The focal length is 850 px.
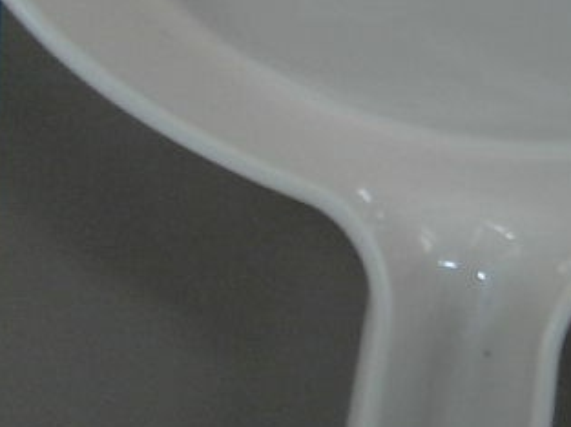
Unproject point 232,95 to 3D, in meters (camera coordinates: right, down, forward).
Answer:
(-0.011, -0.026, 0.188)

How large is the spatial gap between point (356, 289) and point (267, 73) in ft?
0.17

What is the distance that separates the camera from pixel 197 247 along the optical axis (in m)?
0.20

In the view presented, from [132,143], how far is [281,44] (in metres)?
0.04

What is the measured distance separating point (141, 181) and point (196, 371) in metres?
0.05

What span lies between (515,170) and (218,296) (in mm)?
74

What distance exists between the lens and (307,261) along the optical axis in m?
0.20

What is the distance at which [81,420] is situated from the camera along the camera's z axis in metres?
0.21

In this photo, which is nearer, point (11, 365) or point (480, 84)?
point (480, 84)

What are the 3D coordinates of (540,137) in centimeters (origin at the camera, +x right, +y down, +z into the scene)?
(5.7, -1.7, 18.4)

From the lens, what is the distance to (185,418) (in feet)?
0.68

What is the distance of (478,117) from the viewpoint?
185mm

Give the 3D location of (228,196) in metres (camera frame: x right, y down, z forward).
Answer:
(-0.013, -0.004, 0.197)

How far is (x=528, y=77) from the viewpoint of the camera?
0.18 metres

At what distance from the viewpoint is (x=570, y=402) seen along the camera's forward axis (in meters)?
0.20

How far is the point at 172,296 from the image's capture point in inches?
7.95

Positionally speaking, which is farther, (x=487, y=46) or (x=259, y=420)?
(x=259, y=420)

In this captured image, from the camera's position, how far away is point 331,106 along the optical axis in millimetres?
188

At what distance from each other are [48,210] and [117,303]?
1.04 inches
